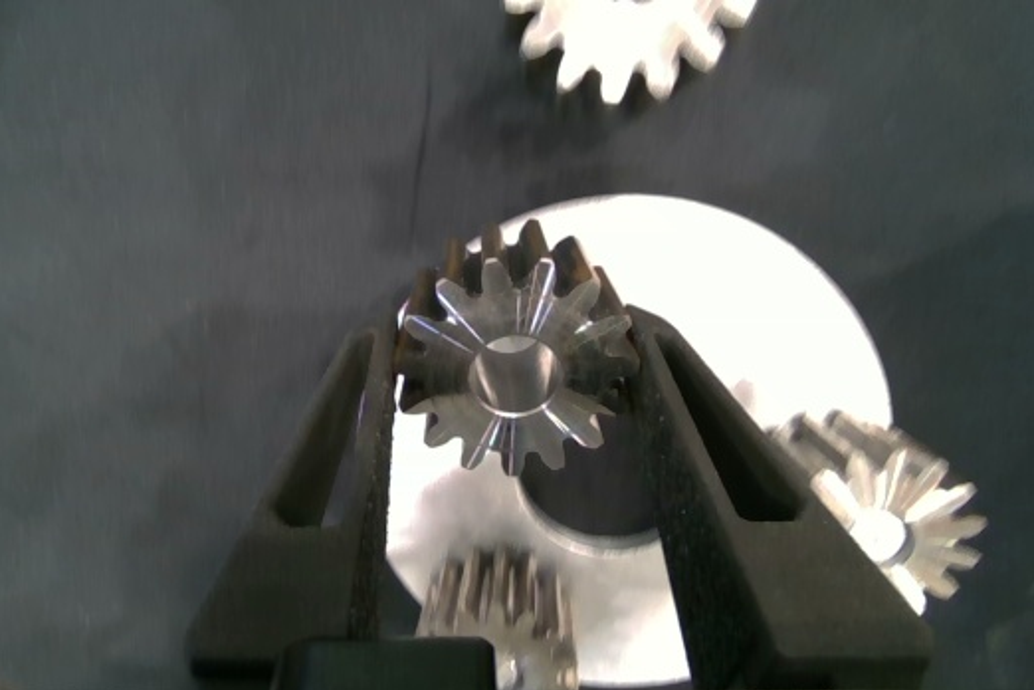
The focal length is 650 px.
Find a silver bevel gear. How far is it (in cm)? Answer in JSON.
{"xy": [494, 595], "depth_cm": 16.6}
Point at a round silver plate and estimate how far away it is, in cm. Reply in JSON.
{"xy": [698, 266], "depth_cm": 15.6}
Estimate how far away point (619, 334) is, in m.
0.109
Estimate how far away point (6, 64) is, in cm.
17.1
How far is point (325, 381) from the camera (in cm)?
10.0
